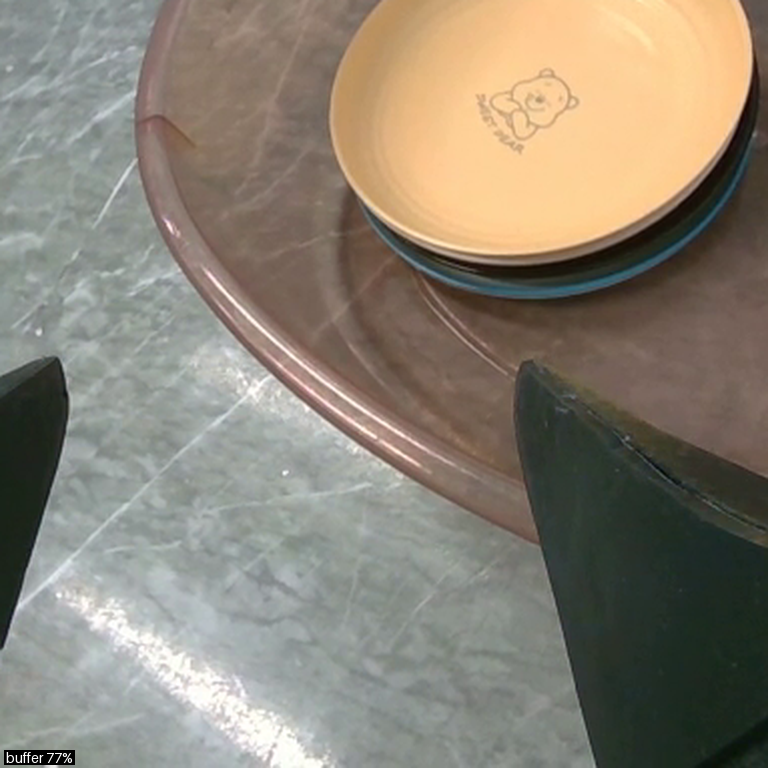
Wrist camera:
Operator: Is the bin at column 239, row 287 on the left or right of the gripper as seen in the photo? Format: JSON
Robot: {"answer": "left"}
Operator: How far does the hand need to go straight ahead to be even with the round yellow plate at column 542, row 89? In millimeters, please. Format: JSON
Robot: {"answer_mm": 252}
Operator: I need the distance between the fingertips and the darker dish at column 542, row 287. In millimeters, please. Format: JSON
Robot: {"answer_mm": 246}
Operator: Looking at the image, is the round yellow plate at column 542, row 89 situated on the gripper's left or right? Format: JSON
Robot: {"answer": "right"}
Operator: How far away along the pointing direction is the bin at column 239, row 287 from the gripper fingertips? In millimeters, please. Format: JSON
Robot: {"answer_mm": 87}
